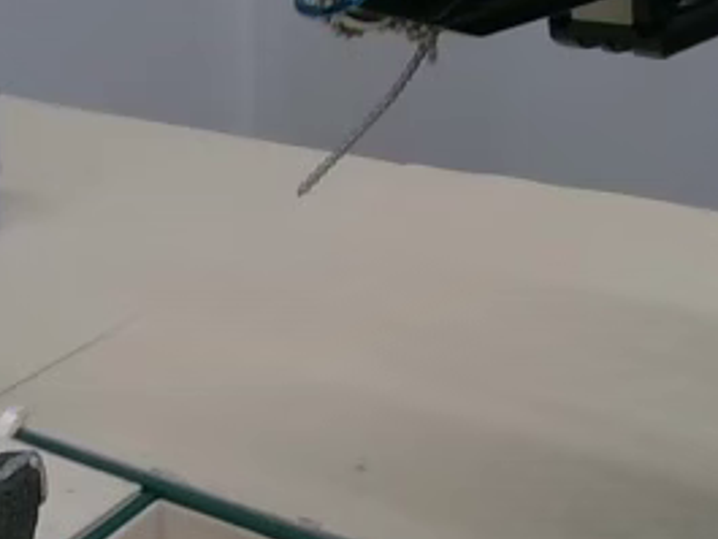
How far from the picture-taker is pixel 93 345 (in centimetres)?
44.9

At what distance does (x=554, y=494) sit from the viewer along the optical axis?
0.357m

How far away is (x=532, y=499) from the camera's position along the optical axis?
1.163 ft

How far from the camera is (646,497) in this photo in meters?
0.359

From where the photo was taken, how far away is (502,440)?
15.41 inches

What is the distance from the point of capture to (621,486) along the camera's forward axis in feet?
1.196

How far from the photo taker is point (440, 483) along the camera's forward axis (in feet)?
1.184

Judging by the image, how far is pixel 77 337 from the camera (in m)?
0.455
